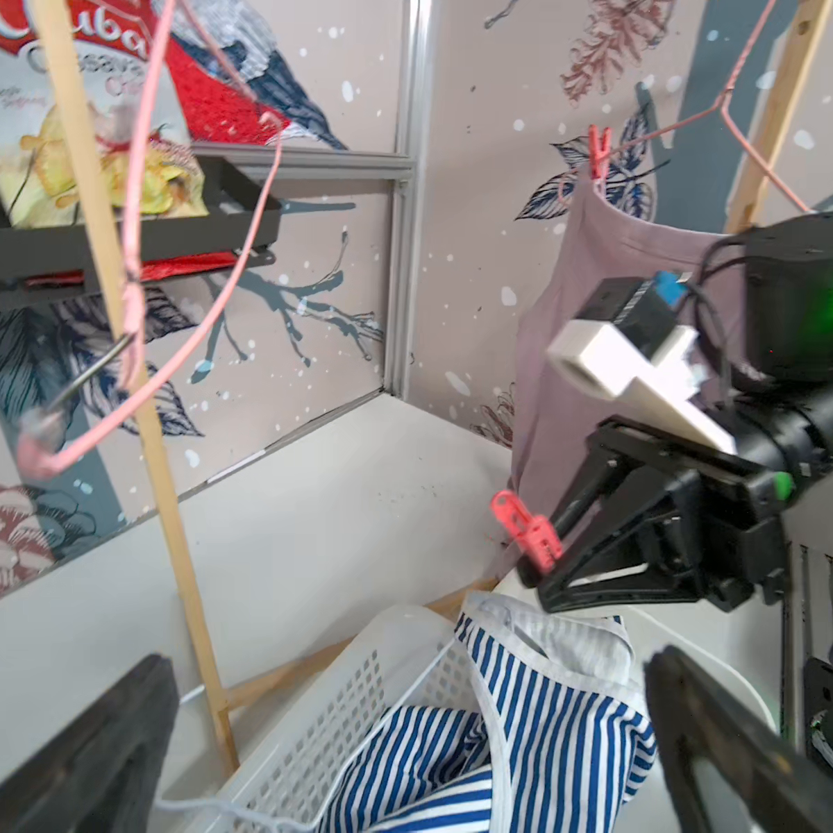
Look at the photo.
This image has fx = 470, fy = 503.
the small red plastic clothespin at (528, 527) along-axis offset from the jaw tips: 0.114 meters
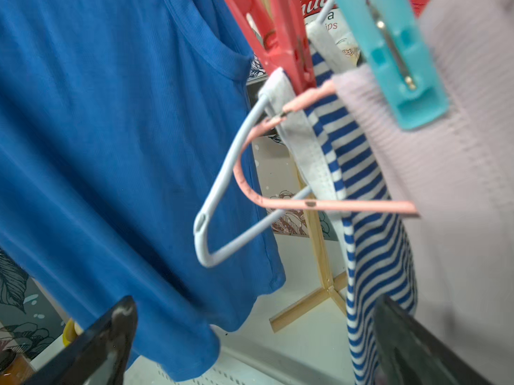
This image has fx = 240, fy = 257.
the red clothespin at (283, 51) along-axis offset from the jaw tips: 0.047 meters
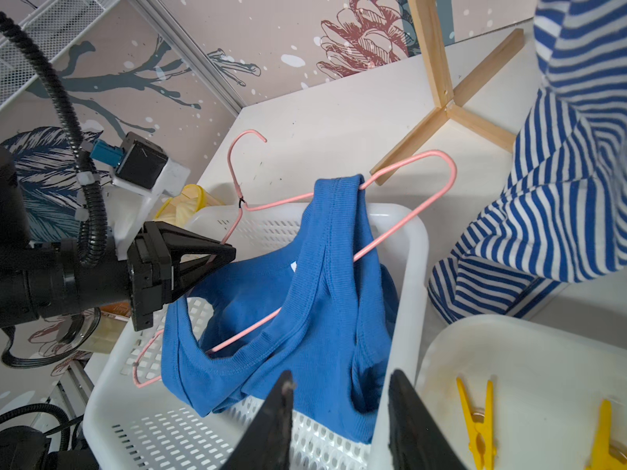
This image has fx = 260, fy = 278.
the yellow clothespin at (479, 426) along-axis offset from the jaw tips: 0.055 meters
